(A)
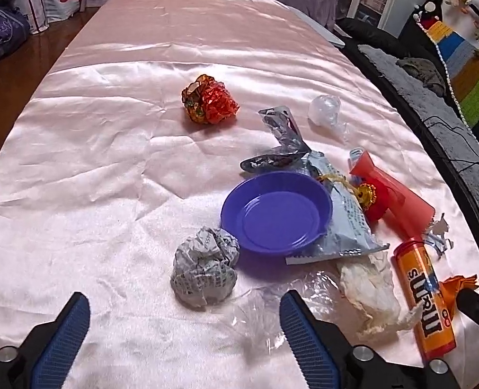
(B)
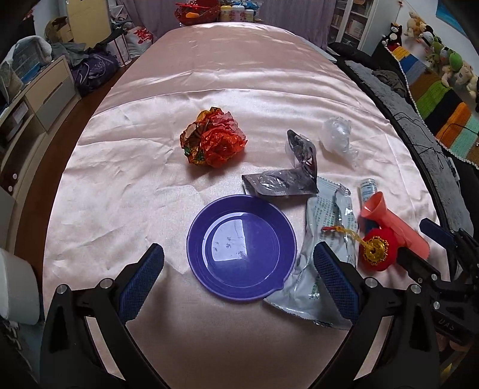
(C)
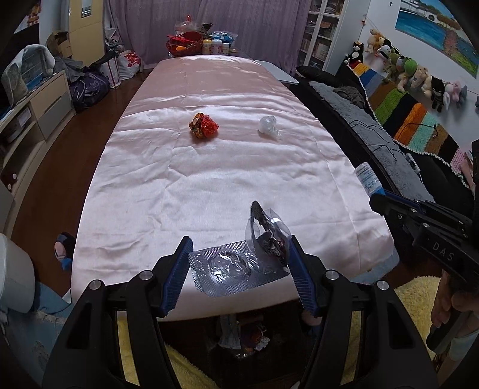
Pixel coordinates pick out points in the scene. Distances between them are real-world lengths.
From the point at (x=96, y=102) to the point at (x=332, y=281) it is 77 in.
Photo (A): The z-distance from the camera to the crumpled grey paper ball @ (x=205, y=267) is 6 in.
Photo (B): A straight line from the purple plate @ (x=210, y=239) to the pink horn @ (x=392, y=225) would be 6 in long.
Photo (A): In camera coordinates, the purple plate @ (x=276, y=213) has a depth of 8 in.
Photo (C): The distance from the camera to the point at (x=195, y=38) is 30 in.
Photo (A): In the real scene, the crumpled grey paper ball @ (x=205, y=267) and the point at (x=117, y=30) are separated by 18 in, point to point.
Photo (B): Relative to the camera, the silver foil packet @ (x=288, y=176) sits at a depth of 6 in.
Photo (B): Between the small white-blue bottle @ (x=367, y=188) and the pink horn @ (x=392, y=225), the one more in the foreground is the pink horn.
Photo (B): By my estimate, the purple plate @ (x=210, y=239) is 5 in from the camera.
